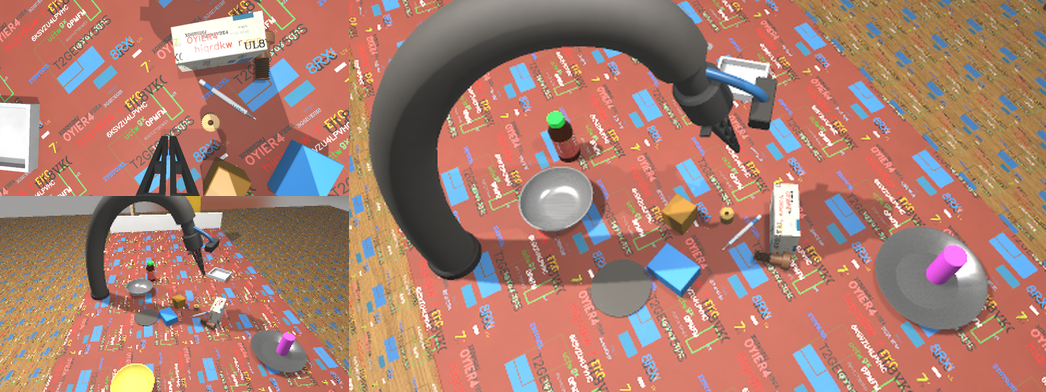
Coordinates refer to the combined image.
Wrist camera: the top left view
Question: How far must I translate sideways so my jaws align with the bolt located at (264, 59)? Measure in centimeters. No need to be exact.
Answer: Looks like 13 centimetres right.

Question: How far must I translate sideways so my jaws align with the box located at (219, 41)? Measure in centimeters. No need to be exact.
Answer: Looks like 6 centimetres right.

Question: How far must I translate sideways so my jaws align with the gear located at (211, 125)? Measure in centimeters. No need to be exact.
Answer: Looks like 6 centimetres right.

Question: How far must I translate sideways so my jaws align with the tray located at (16, 136)? Measure in centimeters. No need to be exact.
Answer: Looks like 26 centimetres left.

